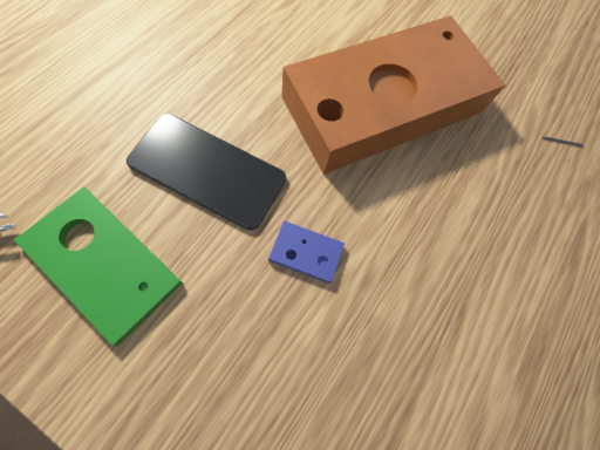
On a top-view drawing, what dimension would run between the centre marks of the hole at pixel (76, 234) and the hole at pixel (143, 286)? Approx. 80 millimetres.
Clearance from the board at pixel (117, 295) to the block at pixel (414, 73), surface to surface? Approx. 178 millimetres.
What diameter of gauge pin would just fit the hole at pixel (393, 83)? Approx. 53 millimetres.
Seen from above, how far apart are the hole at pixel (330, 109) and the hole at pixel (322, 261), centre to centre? Approx. 145 millimetres.
